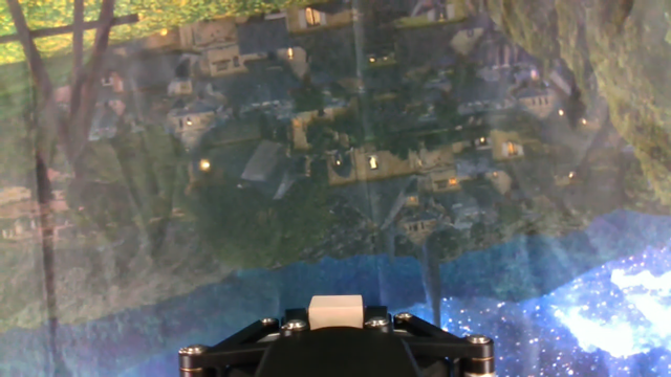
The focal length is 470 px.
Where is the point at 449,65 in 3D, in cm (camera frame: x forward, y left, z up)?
(29.5, -6.8, 8.1)

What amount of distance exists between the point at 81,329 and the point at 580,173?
12.93 inches

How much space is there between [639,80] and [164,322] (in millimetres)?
331

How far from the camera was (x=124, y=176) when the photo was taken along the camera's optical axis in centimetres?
30.4

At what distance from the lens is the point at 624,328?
0.289 meters

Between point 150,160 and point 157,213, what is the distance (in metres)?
0.034

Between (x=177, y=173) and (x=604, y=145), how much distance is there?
266 millimetres

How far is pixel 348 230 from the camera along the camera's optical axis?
0.976 ft

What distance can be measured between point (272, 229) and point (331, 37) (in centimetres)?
12.7

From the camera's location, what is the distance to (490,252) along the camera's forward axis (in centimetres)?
29.4

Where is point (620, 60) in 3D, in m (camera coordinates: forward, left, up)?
(0.291, -0.172, 0.083)

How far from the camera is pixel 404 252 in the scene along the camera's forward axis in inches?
11.65

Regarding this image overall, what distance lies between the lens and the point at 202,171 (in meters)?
0.302

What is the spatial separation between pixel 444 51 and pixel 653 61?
128mm

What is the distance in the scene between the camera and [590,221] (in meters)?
0.291

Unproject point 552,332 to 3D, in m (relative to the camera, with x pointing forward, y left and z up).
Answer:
(0.291, -0.130, -0.084)

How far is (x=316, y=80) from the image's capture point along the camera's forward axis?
0.299 metres

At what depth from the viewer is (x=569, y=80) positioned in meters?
0.292
